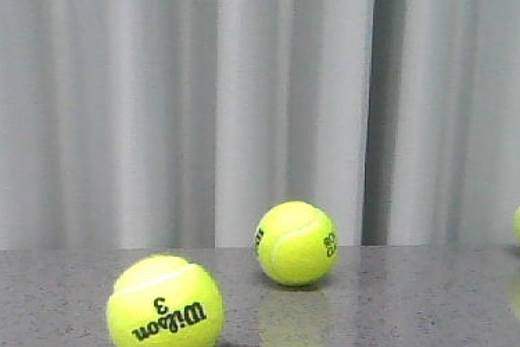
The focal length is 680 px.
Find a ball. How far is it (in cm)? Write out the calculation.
Position in the image: (164, 303)
Opposite edges: (110, 332), (219, 291)
Span in pixels = √((219 - 110)² + (332 - 291)²) = 116 px
Real span ≈ 6.7 cm
Distance from the camera = focal length × real span / span in pixels = 680 × 6.7 / 116 = 39.3 cm
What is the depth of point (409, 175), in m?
0.666
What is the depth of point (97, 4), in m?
0.631
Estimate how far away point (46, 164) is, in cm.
68.2
